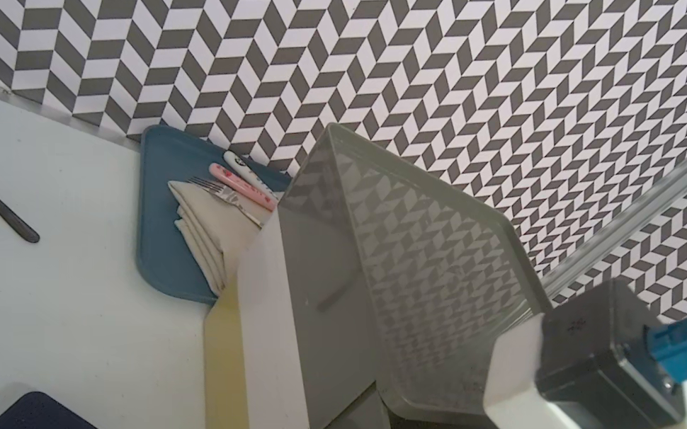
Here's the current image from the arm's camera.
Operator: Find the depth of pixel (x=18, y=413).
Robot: Approximately 28.9 centimetres
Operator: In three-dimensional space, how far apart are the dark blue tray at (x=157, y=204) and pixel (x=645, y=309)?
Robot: Approximately 43.8 centimetres
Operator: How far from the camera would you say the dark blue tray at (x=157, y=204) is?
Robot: Approximately 47.9 centimetres
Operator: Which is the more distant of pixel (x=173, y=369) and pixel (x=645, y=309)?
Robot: Pixel (x=173, y=369)
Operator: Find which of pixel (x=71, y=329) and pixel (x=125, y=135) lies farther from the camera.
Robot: Pixel (x=125, y=135)
